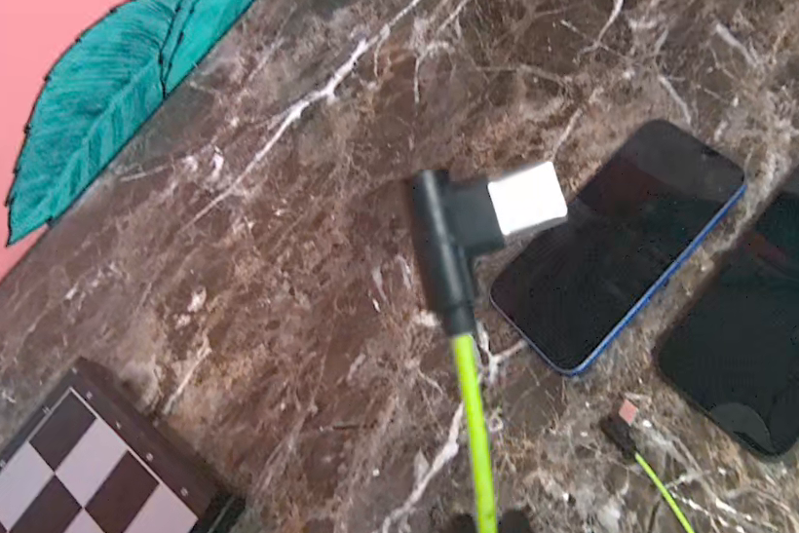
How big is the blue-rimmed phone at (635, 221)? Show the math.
Physical span ≈ 14.6 cm
Edge pixels: (526, 338), (708, 145)
Span in pixels = √((708 - 526)² + (338 - 145)²) = 265 px
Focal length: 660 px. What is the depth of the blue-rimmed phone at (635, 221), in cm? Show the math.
Distance = focal length · physical span / span in pixels = 660 · 14.6 / 265 = 36.4 cm
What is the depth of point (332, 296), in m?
0.406
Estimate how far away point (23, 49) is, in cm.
50.3
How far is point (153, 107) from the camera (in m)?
0.598
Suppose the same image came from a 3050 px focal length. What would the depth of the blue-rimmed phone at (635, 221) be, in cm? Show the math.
Distance = focal length · physical span / span in pixels = 3050 · 14.6 / 265 = 168.0 cm
